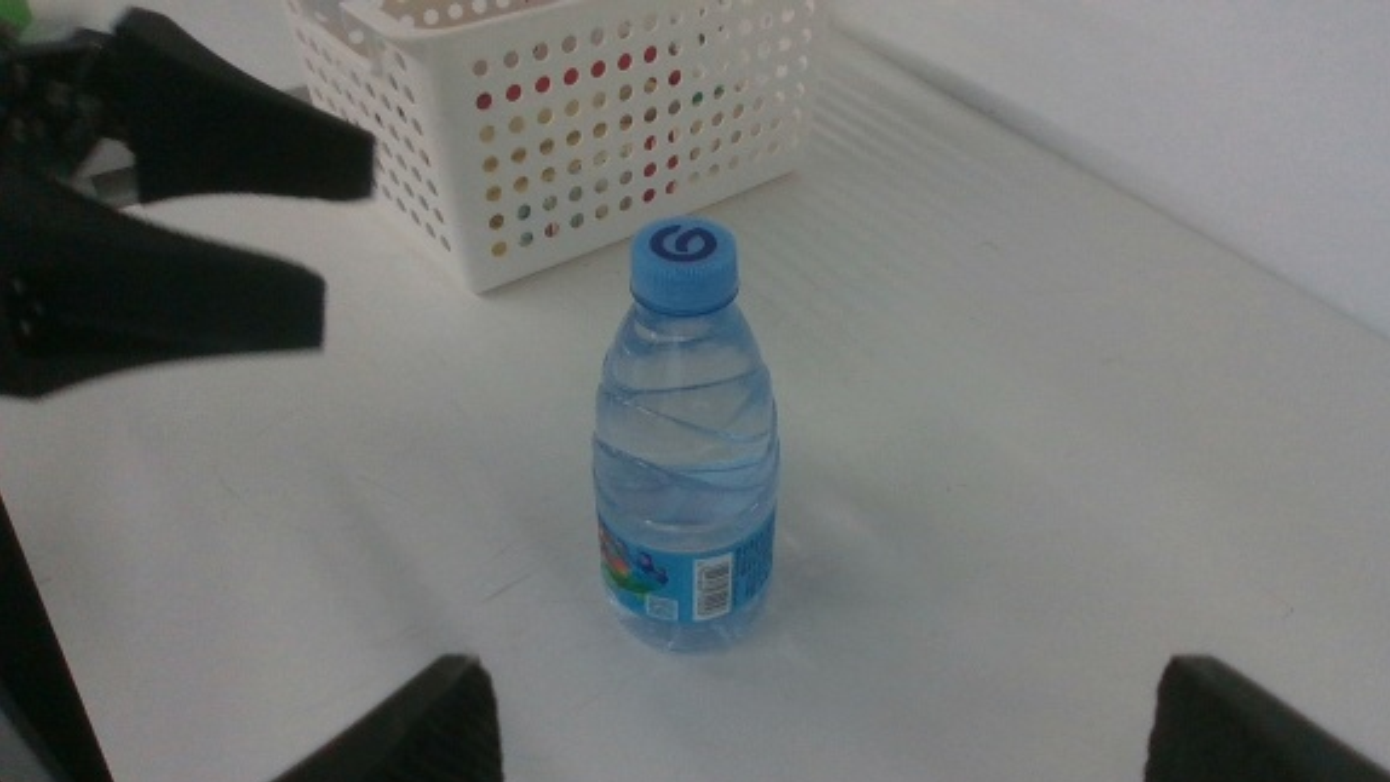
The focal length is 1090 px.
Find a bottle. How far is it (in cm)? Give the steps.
Location: (684, 398)
Edges: (594, 434), (776, 434)
Size in the image = 776 - 594 = 182 px
Physical size ≈ 5.8 cm
Distance from the camera = focal length · physical size / size in the image = 1090 · 5.8 / 182 = 34.7 cm
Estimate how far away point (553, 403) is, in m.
0.522
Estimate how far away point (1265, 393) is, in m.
0.556
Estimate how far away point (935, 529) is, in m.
0.476
